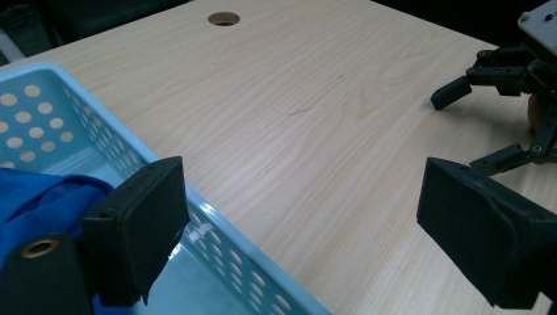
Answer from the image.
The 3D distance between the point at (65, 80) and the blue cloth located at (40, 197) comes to 0.081 meters.
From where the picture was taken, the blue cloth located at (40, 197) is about 0.174 meters away.
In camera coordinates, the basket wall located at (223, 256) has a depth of 0.155 meters.
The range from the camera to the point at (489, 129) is 0.318 meters.
